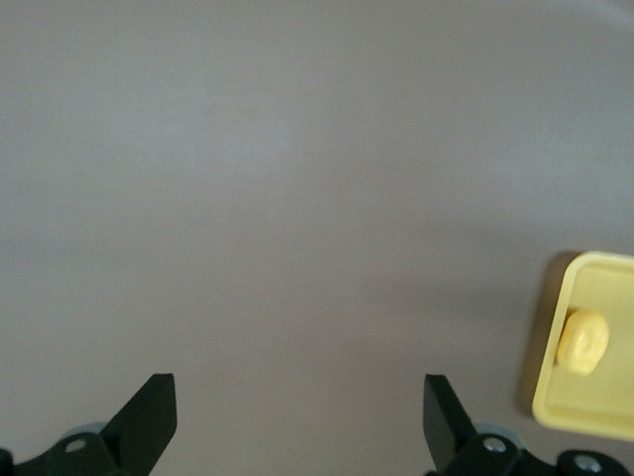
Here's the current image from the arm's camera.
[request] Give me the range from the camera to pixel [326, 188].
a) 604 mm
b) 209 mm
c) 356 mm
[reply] a)
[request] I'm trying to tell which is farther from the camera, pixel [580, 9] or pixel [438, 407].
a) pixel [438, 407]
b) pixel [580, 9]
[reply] b)
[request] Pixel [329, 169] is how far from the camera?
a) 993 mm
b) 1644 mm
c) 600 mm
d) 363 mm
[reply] c)
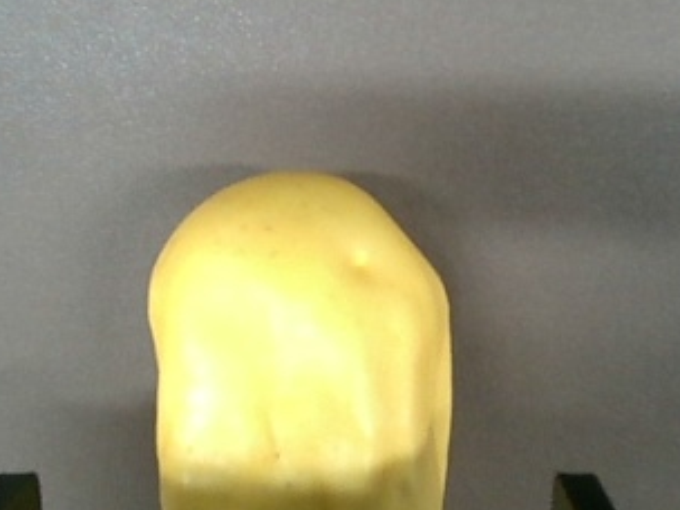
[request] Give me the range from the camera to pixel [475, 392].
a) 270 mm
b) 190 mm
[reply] b)
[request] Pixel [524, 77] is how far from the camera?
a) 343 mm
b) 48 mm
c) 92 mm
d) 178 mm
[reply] d)
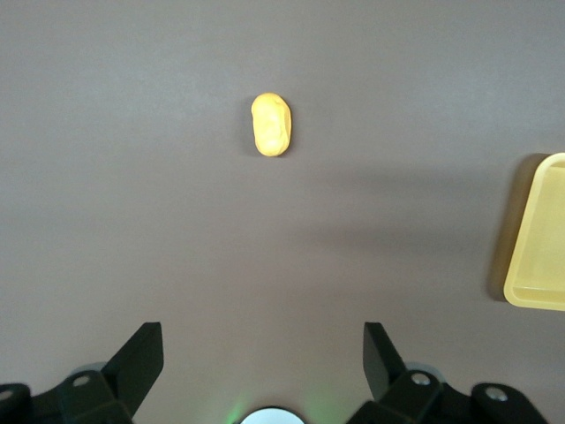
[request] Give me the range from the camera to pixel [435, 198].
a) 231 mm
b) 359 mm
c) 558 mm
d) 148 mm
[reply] c)
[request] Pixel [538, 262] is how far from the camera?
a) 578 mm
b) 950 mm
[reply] a)
